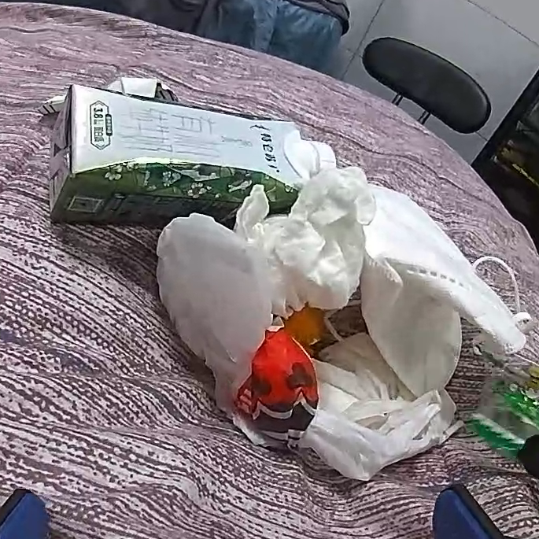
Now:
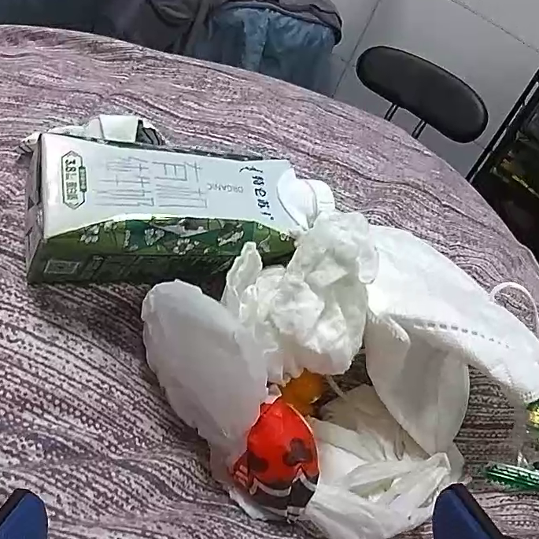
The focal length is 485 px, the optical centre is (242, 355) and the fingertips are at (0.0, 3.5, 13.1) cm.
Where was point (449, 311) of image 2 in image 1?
[440, 262]
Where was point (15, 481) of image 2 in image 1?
[34, 385]
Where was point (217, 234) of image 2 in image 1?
[228, 181]
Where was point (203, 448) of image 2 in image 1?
[208, 378]
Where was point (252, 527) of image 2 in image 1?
[254, 451]
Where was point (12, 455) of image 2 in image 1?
[32, 366]
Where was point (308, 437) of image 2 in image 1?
[309, 364]
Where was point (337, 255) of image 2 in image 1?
[337, 197]
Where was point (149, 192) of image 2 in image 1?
[167, 140]
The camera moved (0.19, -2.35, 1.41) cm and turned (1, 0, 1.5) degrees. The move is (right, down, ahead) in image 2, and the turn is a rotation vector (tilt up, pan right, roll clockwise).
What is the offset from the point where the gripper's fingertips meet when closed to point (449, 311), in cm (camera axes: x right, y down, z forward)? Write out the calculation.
Same point in image 1: (440, 262)
Lens distortion: too large to triangulate
Depth by eye ≈ 19.3 cm
Right of the camera ≈ 8.9 cm
Down from the camera ≈ -1.9 cm
From the fingertips = (right, down, depth) − fingertips = (8.9, -1.9, 19.3) − (0.0, 3.5, 13.1) = (8.9, -5.4, 6.2) cm
Would closing now pinch that exact spot? no
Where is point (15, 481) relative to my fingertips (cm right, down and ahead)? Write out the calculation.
Same point in image 1: (34, 385)
Lens distortion: too large to triangulate
Depth by eye ≈ 12.9 cm
Right of the camera ≈ -6.7 cm
Down from the camera ≈ 3.8 cm
From the fingertips = (right, down, depth) − fingertips = (-6.7, 3.8, 12.9) − (0.0, 3.5, 13.1) = (-6.7, 0.3, -0.2) cm
Would closing now pinch that exact spot? no
